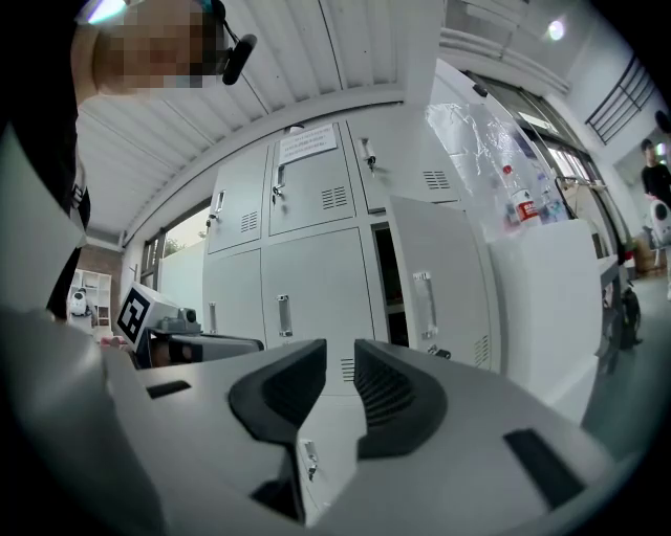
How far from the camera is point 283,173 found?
0.482m

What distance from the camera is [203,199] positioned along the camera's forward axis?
1.697 meters

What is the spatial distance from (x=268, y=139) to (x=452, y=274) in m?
1.799

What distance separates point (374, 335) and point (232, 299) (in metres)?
0.431

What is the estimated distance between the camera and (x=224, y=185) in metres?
0.549

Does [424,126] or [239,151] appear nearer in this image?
[424,126]

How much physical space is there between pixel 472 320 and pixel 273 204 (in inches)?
23.96

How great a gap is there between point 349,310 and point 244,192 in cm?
55.2

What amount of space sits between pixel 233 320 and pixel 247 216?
34.5 centimetres

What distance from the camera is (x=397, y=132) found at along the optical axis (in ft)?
1.364

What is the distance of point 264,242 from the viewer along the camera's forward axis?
0.446 metres

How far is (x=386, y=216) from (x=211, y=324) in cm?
64.9

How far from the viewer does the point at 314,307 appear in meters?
0.380

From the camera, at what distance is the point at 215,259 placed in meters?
0.482

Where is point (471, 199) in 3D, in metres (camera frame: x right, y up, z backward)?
(0.367, 0.179, -0.345)

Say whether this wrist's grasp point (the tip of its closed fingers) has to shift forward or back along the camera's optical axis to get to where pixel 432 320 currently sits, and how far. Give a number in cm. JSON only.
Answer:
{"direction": "forward", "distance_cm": 12.4}

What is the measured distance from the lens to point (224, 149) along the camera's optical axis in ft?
3.991

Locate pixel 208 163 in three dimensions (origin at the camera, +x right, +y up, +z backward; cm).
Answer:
(-144.8, 111.0, -127.8)

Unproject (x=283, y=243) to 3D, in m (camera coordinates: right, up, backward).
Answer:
(-0.156, 0.058, -0.431)

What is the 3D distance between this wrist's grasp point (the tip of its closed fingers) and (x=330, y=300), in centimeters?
27.1

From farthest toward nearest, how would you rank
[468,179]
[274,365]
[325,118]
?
1. [325,118]
2. [468,179]
3. [274,365]

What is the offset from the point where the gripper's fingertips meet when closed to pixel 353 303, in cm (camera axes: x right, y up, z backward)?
(4.2, -3.9, -25.6)

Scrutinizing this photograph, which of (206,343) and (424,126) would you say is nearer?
(206,343)

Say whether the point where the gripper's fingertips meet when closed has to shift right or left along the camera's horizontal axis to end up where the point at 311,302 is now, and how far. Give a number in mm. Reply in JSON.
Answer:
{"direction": "left", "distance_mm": 60}

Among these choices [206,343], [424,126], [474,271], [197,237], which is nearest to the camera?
[206,343]

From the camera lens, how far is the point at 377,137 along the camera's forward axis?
425mm

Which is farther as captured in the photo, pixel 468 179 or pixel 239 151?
pixel 239 151
